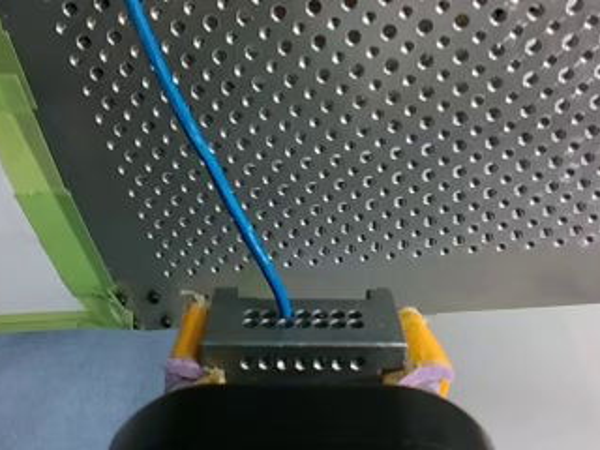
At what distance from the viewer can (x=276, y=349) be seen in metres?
0.110

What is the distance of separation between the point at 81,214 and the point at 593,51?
1.180 ft

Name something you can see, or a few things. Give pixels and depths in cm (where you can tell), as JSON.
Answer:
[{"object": "blue cable", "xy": [218, 179]}, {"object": "grey connector", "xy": [304, 349], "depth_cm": 11.0}]

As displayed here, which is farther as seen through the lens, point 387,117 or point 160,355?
point 160,355

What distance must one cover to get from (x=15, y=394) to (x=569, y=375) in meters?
0.675

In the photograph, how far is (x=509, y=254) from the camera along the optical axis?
423 millimetres

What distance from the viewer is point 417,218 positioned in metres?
0.408

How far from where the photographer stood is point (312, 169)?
38.8 centimetres

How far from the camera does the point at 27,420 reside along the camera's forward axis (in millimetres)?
641

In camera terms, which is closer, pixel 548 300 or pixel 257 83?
pixel 257 83

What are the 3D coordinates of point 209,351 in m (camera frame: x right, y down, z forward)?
(-0.018, 0.025, 0.110)

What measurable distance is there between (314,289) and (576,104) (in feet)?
0.756

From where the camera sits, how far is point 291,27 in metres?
0.330

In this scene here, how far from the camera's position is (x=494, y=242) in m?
0.417

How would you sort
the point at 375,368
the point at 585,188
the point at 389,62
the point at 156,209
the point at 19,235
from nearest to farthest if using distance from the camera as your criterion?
the point at 375,368, the point at 389,62, the point at 585,188, the point at 156,209, the point at 19,235

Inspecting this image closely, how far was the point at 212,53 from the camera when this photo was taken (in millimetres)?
343

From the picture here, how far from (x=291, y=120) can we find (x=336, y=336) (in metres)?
0.270

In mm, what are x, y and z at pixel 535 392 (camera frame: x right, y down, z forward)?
(314, 224, 751)
